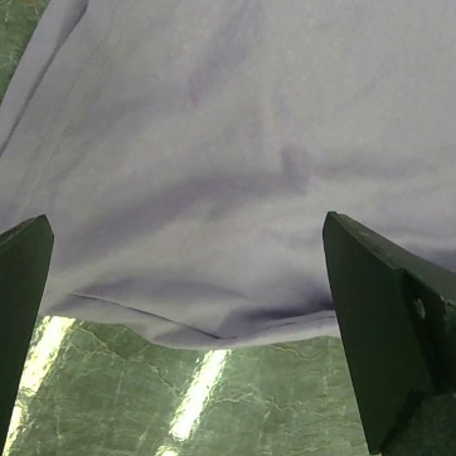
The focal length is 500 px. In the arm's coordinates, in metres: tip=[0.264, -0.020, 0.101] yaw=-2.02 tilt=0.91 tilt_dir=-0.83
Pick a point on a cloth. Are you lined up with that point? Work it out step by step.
Cloth: at (272, 45)
Where the gripper would land if lowered straight down: (102, 196)
Error right in the image ≈ 0.092 m
Error up in the image ≈ 0.076 m
Image right, in the arm's axes = (cos(yaw), sin(yaw)) = (cos(-2.02), sin(-2.02)) = (-0.434, -0.901)
Image up, in the arm's axes = (-sin(yaw), cos(yaw)) = (0.901, -0.434)
Move = error right × image right + error up × image up = 0.092 × (-0.434, -0.901) + 0.076 × (0.901, -0.434) = (0.029, -0.116) m
New position = tip + move = (0.264, -0.020) + (0.029, -0.116) = (0.293, -0.136) m
Length of the move = √(0.029² + (-0.116)²) = 0.120 m
Lined up (within 0.02 m)? 0.120 ≥ 0.02, so no
